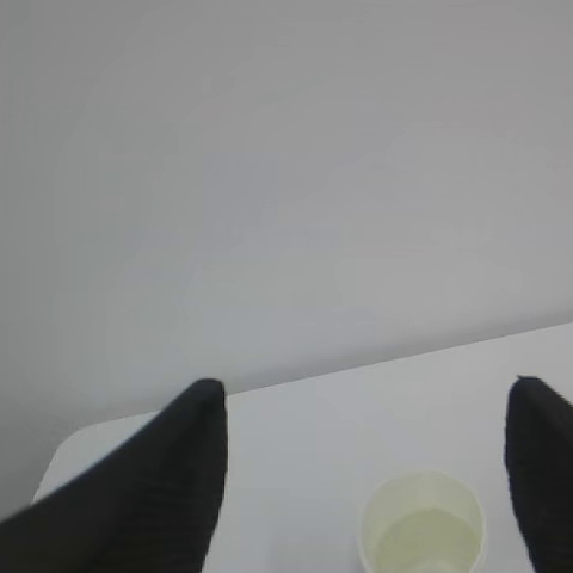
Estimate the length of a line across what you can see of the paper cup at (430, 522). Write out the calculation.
True size ≈ 6.4 cm
Opposite edges: (361, 522), (482, 522)
Size in the image = 482 − 361 = 121 px
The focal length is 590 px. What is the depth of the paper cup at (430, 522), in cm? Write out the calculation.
Depth = focal length × true size / size in the image = 590 × 6.4 / 121 = 31.2 cm
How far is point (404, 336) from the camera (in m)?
0.57
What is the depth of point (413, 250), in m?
0.52
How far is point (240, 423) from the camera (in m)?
0.53
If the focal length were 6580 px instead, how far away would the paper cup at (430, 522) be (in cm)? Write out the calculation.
Depth = focal length × true size / size in the image = 6580 × 6.4 / 121 = 348.0 cm
